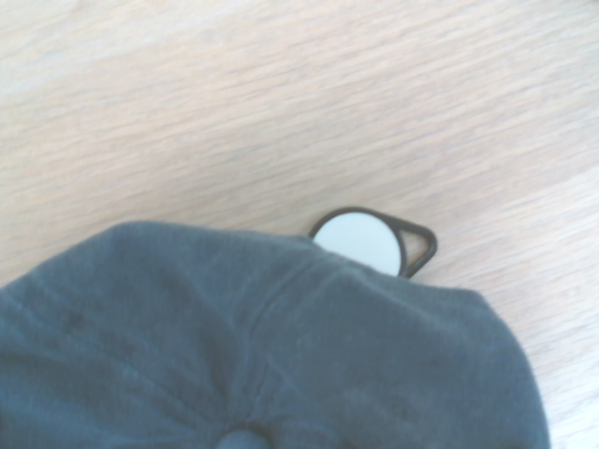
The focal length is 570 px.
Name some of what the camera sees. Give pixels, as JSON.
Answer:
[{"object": "round white tag", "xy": [360, 240]}, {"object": "cap", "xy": [262, 346]}]

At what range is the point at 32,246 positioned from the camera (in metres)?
0.227

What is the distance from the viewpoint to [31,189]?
0.751 feet
